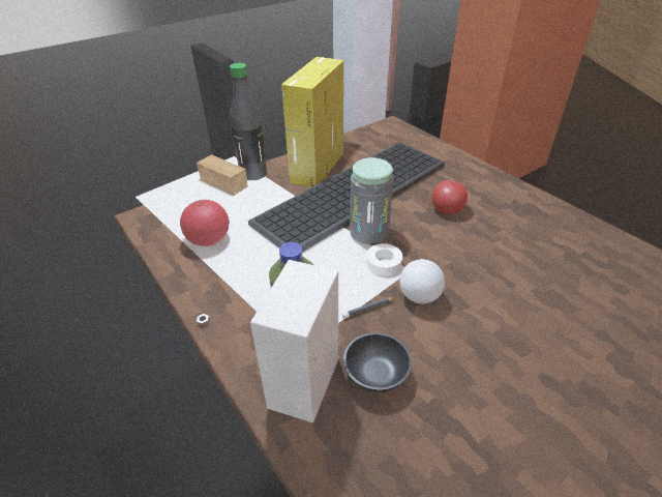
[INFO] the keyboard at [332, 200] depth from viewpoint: 88.7 cm
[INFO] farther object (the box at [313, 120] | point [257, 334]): the box at [313, 120]
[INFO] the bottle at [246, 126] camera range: 89.6 cm
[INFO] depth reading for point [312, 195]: 90.7 cm
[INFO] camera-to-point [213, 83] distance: 225.2 cm
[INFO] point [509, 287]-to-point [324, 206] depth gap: 14.4 cm
